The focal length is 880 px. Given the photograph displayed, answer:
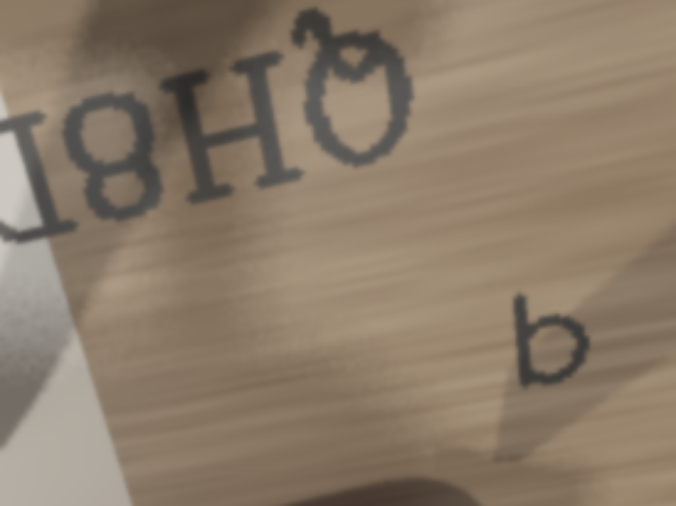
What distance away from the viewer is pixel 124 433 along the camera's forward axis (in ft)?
0.457

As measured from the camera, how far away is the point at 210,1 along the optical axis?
0.119 meters

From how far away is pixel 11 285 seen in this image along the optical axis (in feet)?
0.421

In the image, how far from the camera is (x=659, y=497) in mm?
156

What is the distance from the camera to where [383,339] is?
14.0 cm

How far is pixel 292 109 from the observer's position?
126 mm
